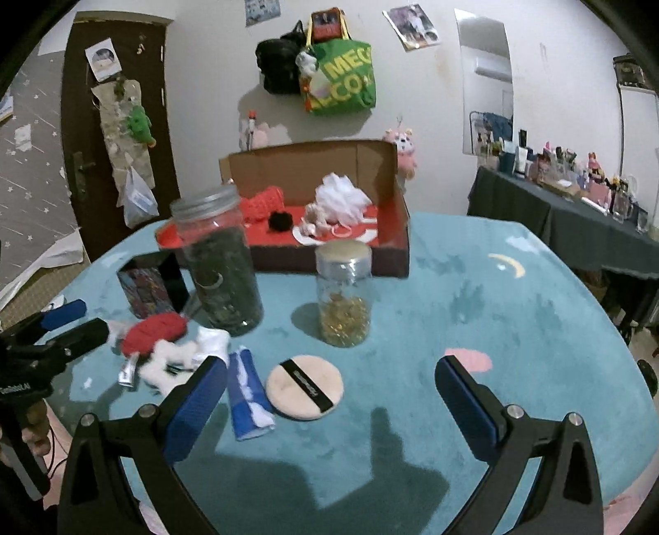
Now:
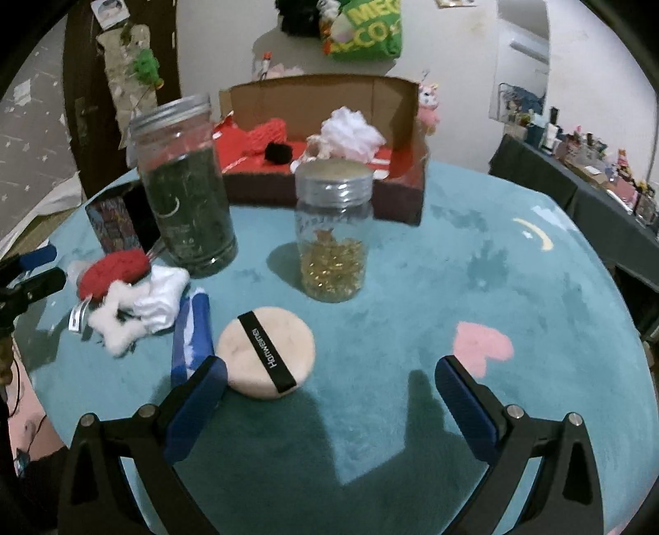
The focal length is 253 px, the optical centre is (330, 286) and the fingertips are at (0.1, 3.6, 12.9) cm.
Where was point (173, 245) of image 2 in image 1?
[214, 310]
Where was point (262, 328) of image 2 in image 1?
[301, 370]
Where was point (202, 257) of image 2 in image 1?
[238, 320]
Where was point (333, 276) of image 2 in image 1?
[348, 328]
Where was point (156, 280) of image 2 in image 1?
[205, 340]
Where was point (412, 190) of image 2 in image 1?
[400, 251]
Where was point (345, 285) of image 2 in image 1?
[356, 333]
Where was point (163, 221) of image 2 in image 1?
[206, 291]
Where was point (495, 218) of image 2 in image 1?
[472, 258]
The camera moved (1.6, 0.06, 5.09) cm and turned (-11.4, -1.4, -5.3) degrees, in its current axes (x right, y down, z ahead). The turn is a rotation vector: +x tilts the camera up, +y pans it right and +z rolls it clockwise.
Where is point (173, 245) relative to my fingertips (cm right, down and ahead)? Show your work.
In image 1: (214, 310)
Lens distortion: too large to triangulate
Depth by eye ≈ 15.2 cm
Right of the camera ≈ -11.1 cm
Down from the camera ≈ -2.9 cm
From the fingertips = (right, down, depth) - fingertips = (-11.1, -2.9, 15.2) - (0.1, 3.6, 12.9) = (-11.2, -6.5, 2.3) cm
Would the fingertips close on that exact spot? no
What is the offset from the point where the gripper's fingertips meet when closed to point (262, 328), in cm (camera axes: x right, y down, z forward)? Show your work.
In image 1: (301, 370)
Lens distortion: small
Corrected for the turn = (301, 370) rotated by (11.4, 1.4, 5.3) degrees = (303, 314)
Shift in x = 303 - 262 = 41 px
Pixels from centre = 303 - 330 = -27 px
Depth = (focal length · move right - pixels from centre · move ahead) / shift = (253 · 1.6 - (-27) · 5.09) / 41 = (404.8 - (-137.43)) / 41 = 542.23 / 41 = 13.2 cm
Right of the camera ≈ -3.7 cm
Down from the camera ≈ 2.3 cm
From the fingertips = (right, down, depth) - fingertips = (-3.7, 2.3, 13.2) - (0.1, 3.6, 12.9) = (-3.8, -1.3, 0.3) cm
Would the fingertips close on that exact spot? maybe
